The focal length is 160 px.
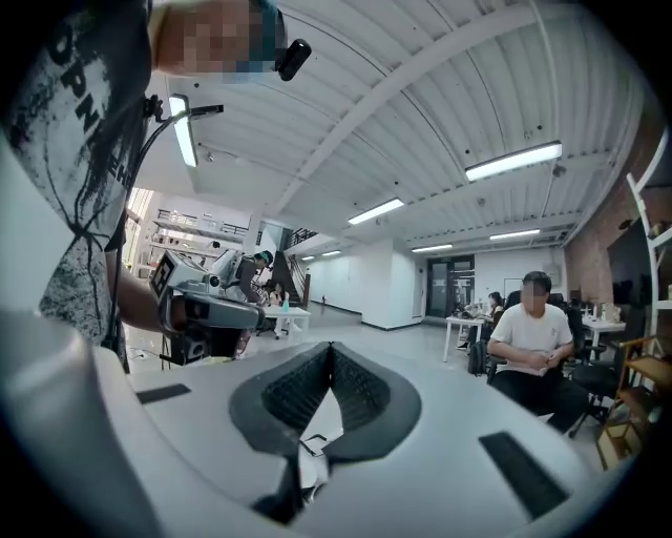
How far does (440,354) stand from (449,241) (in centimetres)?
312.2

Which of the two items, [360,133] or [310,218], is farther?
[310,218]

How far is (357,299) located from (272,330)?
3160mm

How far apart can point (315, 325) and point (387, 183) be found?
381.0 centimetres

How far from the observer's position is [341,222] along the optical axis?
421.0cm

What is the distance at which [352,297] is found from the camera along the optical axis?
5612 mm

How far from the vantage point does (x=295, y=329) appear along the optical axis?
2.80 meters

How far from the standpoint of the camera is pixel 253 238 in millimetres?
3325

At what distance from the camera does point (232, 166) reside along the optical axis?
7.234ft

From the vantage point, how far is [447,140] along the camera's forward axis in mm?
1354

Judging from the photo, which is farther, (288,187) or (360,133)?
(288,187)

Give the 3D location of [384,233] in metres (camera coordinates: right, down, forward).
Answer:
(1.600, -0.962, 4.717)

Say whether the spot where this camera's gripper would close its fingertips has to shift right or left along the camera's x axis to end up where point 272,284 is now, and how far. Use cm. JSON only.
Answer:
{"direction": "left", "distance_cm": 127.4}

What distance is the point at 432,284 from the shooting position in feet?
17.64

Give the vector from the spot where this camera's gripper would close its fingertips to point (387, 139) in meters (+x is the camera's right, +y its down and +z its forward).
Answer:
(0.682, -1.604, 1.481)

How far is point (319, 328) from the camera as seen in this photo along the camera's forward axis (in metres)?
4.05

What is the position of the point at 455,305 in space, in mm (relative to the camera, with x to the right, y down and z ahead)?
(2217, 738, 2405)

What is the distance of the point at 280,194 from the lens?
3.11 metres

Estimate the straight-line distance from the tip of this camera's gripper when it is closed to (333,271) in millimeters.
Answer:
6363

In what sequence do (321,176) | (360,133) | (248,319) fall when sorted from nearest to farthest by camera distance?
1. (248,319)
2. (360,133)
3. (321,176)

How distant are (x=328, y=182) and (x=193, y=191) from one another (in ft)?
9.84

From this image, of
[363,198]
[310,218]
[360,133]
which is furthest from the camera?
[310,218]

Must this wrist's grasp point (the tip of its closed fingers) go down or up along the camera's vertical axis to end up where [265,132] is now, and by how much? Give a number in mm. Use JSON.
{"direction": "up", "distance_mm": 1772}

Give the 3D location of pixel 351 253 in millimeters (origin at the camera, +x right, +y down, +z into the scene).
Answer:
(681, -418, 5951)

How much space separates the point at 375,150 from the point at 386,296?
3.87 metres

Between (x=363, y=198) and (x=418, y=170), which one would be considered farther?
(x=363, y=198)

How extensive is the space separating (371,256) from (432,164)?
362.9cm
